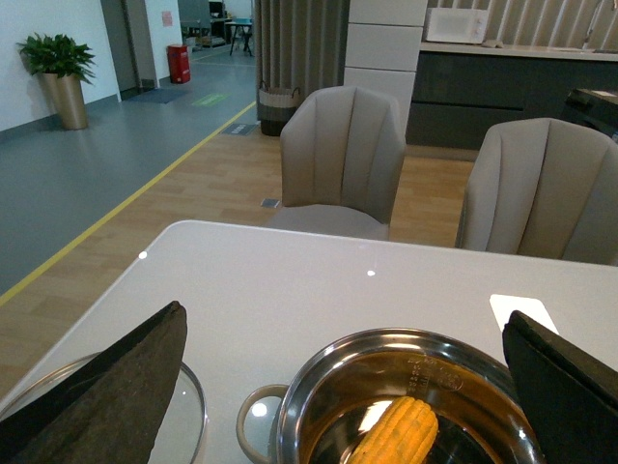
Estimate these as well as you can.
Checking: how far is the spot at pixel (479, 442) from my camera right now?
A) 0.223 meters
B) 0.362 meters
B
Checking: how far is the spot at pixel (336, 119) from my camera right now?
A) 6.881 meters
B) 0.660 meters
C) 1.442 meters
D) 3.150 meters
C
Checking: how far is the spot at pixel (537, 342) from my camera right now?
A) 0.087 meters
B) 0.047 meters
A
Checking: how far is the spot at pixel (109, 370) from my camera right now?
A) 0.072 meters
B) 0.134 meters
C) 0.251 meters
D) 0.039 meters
A
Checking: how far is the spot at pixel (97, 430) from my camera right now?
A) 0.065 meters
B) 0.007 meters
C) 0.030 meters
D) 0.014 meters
A
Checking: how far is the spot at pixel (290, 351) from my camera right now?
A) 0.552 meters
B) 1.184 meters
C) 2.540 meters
A
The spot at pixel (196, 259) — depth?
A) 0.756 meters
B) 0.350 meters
A
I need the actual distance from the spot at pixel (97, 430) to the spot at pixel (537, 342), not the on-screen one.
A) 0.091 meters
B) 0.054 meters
A
